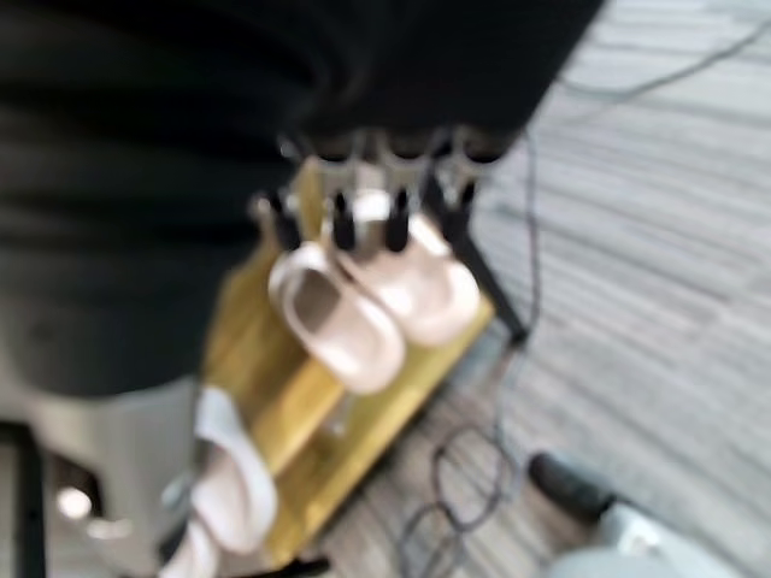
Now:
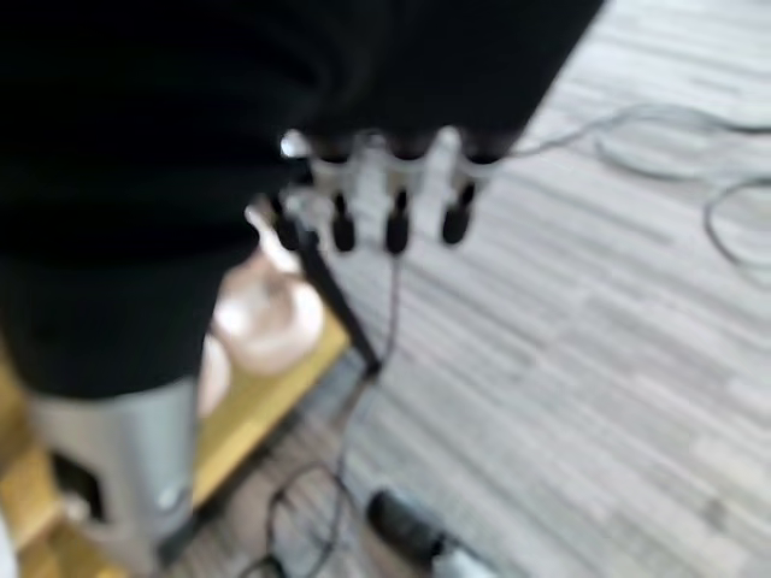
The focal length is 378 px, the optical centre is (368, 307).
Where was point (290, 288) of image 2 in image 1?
[445, 269]
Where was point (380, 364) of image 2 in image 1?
[526, 331]
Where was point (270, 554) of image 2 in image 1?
[438, 501]
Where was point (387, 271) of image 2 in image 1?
[524, 236]
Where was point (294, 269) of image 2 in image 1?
[445, 251]
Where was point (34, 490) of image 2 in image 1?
[269, 439]
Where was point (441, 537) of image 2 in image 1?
[611, 499]
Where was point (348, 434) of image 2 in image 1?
[500, 399]
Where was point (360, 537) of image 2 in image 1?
[522, 493]
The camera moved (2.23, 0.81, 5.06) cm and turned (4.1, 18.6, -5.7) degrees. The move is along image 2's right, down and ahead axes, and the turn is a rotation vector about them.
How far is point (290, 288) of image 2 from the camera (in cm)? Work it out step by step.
Match in image 1: (445, 269)
Lens distortion: small
Without the rotation = (445, 269) rotated by (-4.1, -18.6, 5.7) degrees = (323, 298)
Disparity in x = 323 − 290 = 33 px
Pixels from centre = 323 − 368 = -45 px
Depth = (focal length × move right − pixels from centre × move ahead) ÷ disparity = (378 × 2.23 − (-45) × 5.06) ÷ 33 = (842.94 − (-227.7)) ÷ 33 = 1070.64 ÷ 33 = 32.4 cm
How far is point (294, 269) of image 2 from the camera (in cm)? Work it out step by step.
Match in image 1: (445, 251)
Lens distortion: small
Without the rotation = (445, 251) rotated by (-4.1, -18.6, 5.7) degrees = (325, 281)
Disparity in x = 325 − 294 = 31 px
Pixels from centre = 325 − 368 = -43 px
Depth = (focal length × move right − pixels from centre × move ahead) ÷ disparity = (378 × 2.23 − (-43) × 5.06) ÷ 31 = (842.94 − (-217.58)) ÷ 31 = 1060.52 ÷ 31 = 34.2 cm
